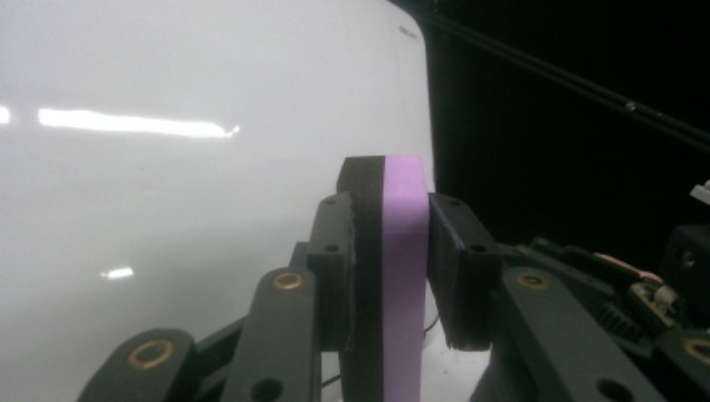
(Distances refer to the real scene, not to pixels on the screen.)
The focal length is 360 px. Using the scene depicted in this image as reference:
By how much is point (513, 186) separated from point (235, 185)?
2921mm

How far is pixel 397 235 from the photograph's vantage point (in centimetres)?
9.5

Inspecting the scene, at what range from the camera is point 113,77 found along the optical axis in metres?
0.16

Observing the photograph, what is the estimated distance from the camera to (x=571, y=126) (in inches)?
100.82

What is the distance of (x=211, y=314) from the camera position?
182 millimetres

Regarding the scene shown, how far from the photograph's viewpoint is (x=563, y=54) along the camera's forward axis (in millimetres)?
2439

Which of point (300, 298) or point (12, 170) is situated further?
point (12, 170)

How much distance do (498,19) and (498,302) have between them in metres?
2.88

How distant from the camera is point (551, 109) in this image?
2562mm

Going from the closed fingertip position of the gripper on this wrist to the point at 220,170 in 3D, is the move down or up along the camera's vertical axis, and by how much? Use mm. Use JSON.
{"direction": "up", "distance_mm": 24}

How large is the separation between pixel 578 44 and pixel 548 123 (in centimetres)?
53.2

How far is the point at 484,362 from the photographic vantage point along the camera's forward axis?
0.37 metres

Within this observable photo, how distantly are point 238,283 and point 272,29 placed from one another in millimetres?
154

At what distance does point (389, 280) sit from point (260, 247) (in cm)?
12.6

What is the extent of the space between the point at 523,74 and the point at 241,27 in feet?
9.02

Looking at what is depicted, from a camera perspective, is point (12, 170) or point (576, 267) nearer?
point (12, 170)

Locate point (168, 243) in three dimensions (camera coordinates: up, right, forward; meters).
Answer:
(-0.020, -0.088, 0.170)

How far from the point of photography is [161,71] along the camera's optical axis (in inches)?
6.82

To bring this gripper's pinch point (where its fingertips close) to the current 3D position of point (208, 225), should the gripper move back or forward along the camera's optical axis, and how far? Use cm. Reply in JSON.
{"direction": "forward", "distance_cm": 7.1}

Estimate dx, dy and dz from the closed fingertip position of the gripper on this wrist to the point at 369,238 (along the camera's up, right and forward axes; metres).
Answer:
(-0.002, -0.006, -0.017)

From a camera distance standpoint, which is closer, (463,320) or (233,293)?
(463,320)

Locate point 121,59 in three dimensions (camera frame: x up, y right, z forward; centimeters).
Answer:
(6.3, -10.4, 16.1)

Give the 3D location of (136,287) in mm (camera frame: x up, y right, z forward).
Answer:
(-38, -96, 159)

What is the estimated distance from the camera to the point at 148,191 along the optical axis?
0.17 metres

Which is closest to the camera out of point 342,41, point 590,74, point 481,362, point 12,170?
point 12,170

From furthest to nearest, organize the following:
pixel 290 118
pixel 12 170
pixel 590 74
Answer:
pixel 590 74 → pixel 290 118 → pixel 12 170

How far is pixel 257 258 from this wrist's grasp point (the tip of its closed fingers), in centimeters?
11.4
